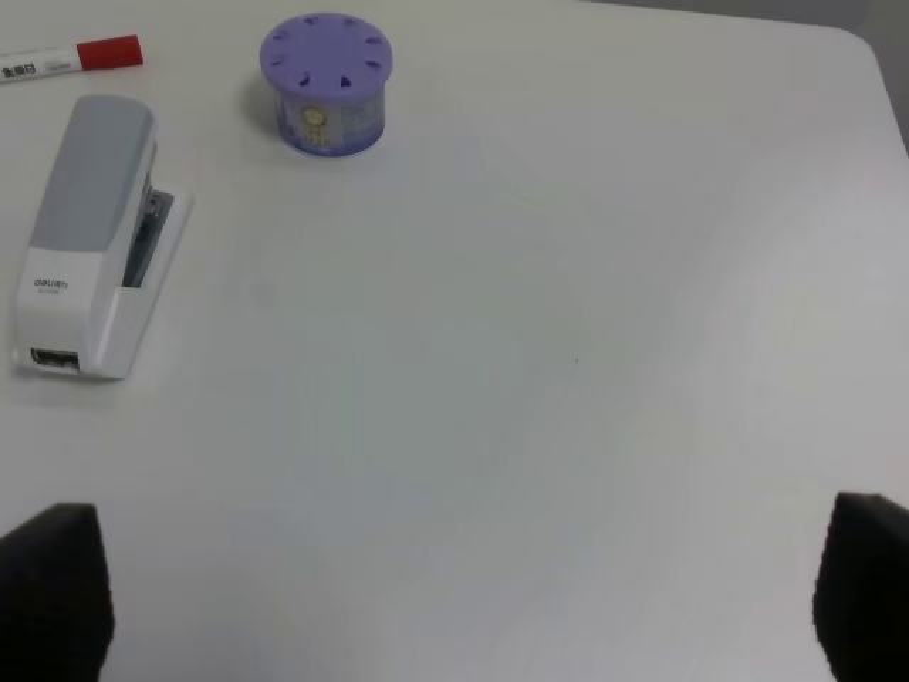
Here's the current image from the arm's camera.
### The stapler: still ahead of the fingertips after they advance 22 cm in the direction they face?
yes

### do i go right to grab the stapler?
no

